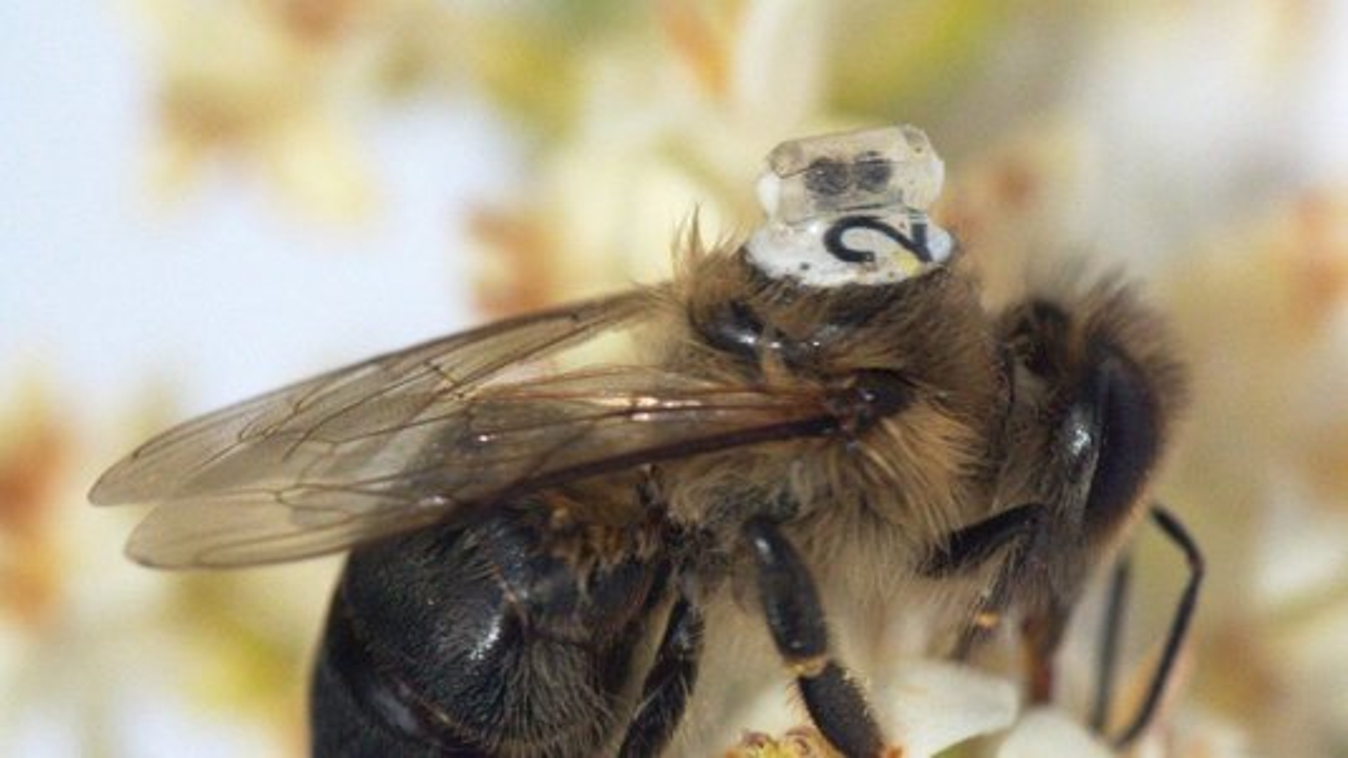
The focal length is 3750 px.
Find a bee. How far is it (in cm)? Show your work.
Pixel: (689, 482)
Opposite edges: (137, 557), (1180, 376)
Size in pixels = √((1180 − 137)² + (557 − 376)²) = 1059 px
Actual size ≈ 1.2 cm
Distance = focal length × actual size ÷ size in pixels = 3750 × 1.2 ÷ 1059 = 4.2 cm
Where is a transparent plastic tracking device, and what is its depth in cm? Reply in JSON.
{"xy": [850, 210], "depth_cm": 4.4}
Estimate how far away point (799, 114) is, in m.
0.053
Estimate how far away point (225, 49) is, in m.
0.060
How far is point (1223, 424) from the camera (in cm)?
5.5
